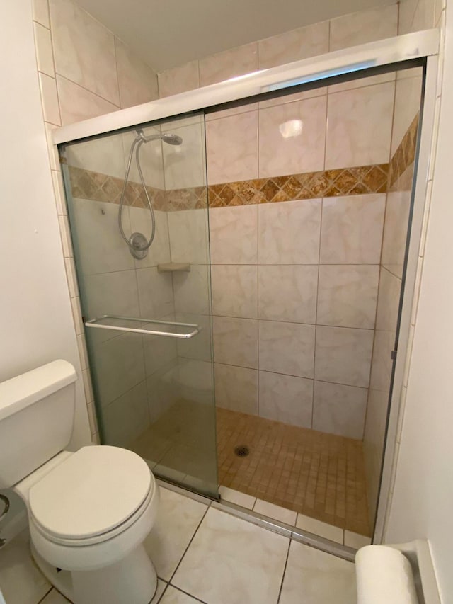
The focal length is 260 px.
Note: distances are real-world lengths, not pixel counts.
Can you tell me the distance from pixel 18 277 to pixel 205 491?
136cm

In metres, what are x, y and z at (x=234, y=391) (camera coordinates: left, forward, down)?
(-0.06, 2.07, 0.72)

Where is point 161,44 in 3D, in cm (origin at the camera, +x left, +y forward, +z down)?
(37, 148, -147)

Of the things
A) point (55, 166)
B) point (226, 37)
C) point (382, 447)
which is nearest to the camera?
point (382, 447)

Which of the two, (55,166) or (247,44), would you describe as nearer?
(55,166)

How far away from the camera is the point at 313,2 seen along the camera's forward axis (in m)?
1.23

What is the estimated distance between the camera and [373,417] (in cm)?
133

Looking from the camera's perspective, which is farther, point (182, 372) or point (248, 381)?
point (248, 381)

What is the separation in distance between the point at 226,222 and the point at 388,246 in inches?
39.4

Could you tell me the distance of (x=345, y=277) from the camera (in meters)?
1.58

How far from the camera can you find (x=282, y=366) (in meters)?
1.87

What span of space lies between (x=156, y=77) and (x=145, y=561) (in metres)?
2.60

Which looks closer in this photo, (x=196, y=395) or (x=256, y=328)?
(x=196, y=395)

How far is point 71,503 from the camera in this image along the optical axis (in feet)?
2.82

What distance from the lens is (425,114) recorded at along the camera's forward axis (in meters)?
0.68

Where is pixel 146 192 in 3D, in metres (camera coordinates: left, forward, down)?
(0.41, 1.32, -0.56)

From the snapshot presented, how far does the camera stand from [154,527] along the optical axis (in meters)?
1.22

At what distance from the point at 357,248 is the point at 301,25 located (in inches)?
47.7

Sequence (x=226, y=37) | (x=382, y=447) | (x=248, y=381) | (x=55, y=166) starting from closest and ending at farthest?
(x=382, y=447)
(x=55, y=166)
(x=226, y=37)
(x=248, y=381)

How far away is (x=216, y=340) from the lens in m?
2.05

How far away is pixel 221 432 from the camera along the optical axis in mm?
1871

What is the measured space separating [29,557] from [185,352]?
1.05 meters

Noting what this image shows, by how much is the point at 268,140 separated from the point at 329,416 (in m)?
1.85
